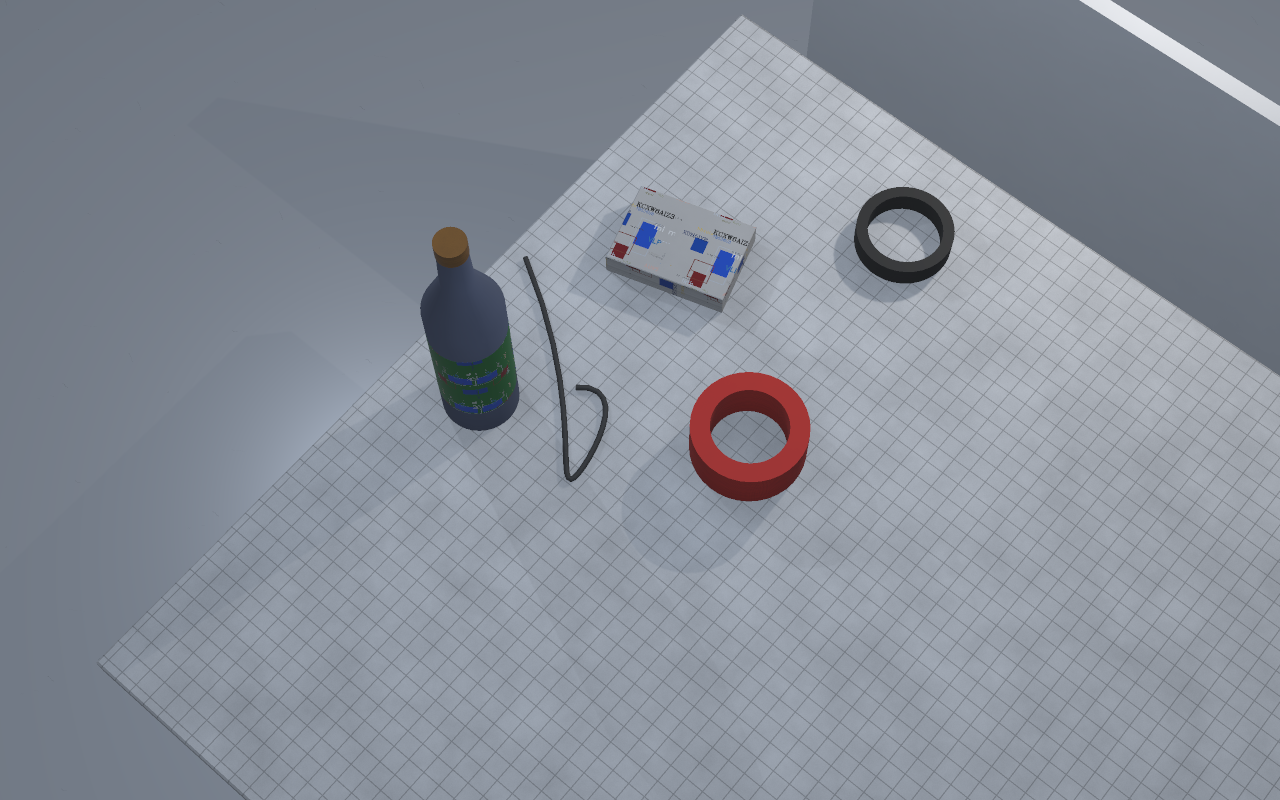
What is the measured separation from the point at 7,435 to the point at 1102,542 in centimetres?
147.1

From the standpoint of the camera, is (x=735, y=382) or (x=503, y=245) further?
(x=503, y=245)

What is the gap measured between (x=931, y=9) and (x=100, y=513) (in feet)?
4.055

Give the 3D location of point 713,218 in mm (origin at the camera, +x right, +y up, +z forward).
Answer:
(74, 183, 1885)

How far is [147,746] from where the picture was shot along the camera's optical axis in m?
2.309

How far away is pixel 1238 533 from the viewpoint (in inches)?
69.55

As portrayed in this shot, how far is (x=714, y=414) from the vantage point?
5.862 ft

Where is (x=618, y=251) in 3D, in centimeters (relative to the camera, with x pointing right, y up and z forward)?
(-2.1, 14.8, 186.9)

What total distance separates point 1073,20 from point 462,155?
1.028 metres

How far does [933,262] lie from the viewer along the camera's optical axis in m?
1.866

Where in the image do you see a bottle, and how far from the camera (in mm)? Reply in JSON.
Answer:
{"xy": [469, 337], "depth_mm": 1645}

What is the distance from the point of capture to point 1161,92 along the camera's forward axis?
1900mm

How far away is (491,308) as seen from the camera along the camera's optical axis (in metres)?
1.644

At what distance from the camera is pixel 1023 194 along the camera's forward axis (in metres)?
2.209

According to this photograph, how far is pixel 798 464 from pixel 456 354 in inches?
13.44

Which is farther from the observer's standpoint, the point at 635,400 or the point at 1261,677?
the point at 635,400

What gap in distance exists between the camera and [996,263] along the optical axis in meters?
1.892

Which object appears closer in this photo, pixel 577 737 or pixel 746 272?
pixel 577 737
